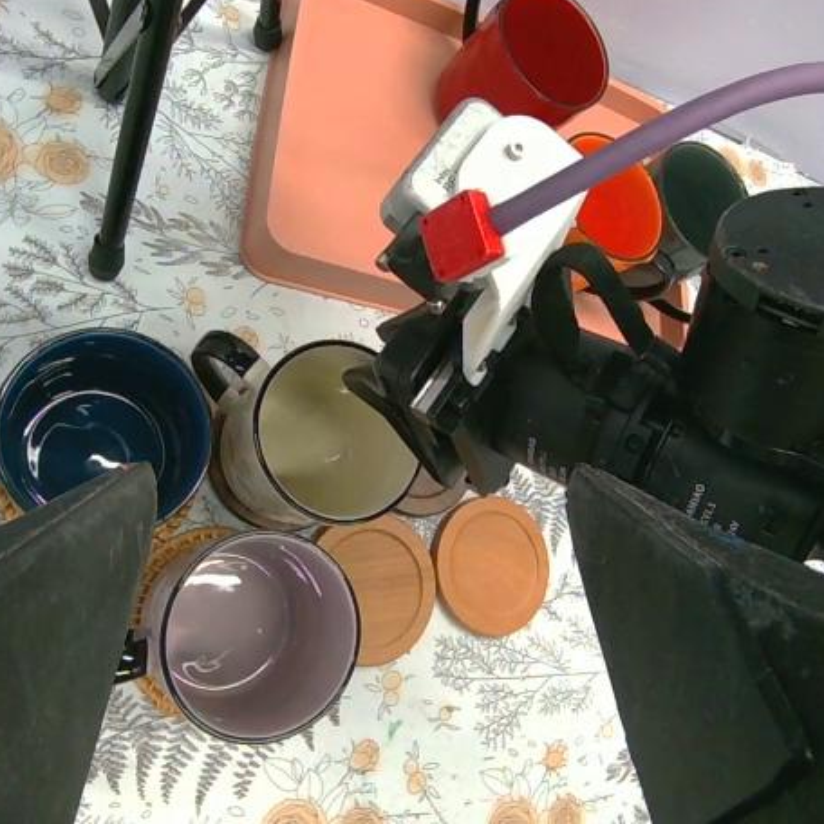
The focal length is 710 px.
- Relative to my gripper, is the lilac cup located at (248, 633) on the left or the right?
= left
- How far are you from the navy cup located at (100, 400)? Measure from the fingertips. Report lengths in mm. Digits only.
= 254
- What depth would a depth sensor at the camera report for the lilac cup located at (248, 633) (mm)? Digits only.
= 368
